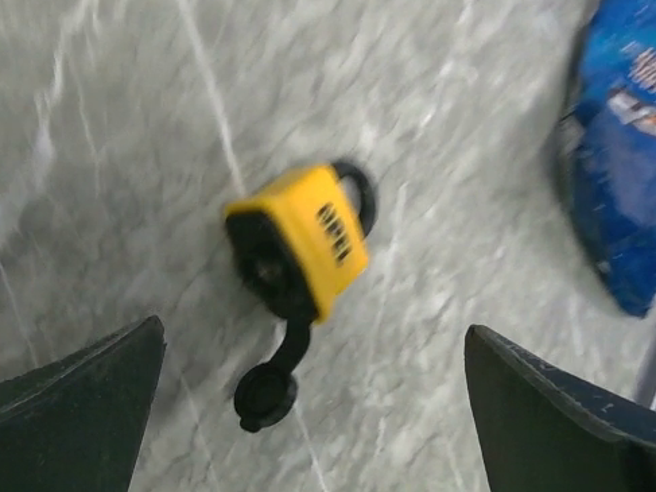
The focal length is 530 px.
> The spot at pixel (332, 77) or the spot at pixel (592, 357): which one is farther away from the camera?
The spot at pixel (592, 357).
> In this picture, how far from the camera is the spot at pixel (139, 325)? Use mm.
Approximately 137 millimetres.
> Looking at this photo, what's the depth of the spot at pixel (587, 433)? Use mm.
Approximately 75 millimetres.
